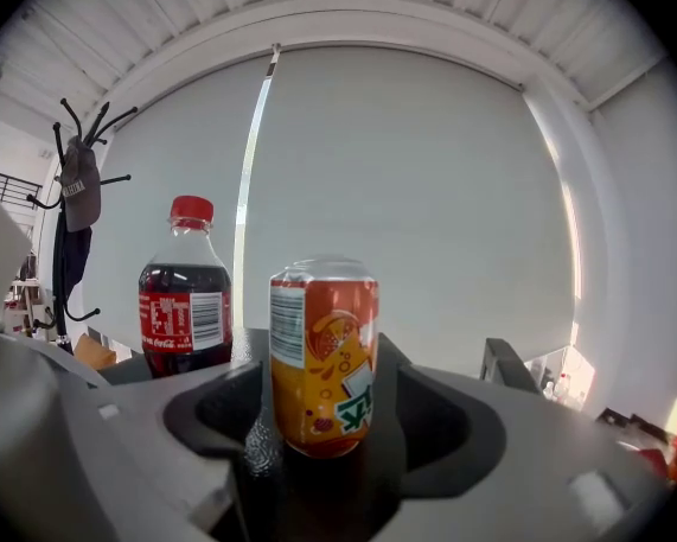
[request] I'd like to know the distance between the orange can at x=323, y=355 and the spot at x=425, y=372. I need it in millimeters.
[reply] I'd say 45 mm.
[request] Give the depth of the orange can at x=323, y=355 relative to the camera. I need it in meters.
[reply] Depth: 0.074 m.
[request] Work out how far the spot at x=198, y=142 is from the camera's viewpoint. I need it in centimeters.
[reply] I'd estimate 62.3 cm.
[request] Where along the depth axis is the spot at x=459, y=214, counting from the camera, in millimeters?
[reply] Maybe 596 mm.
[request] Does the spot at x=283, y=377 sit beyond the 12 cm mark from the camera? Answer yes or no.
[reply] No
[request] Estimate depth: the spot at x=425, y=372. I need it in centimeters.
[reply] Roughly 6.7 cm from the viewpoint.
